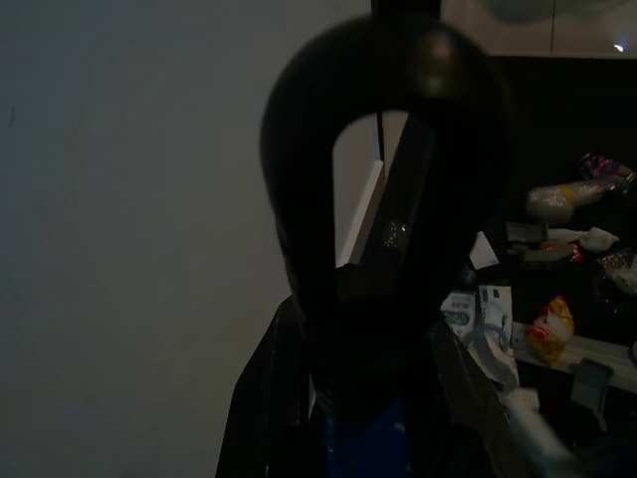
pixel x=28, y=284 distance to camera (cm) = 23.6
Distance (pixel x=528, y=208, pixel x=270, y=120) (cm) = 84.1
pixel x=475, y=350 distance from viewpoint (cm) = 68.7
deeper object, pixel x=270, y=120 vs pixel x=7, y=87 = pixel x=7, y=87
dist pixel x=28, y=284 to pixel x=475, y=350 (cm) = 64.9
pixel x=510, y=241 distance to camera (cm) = 78.6
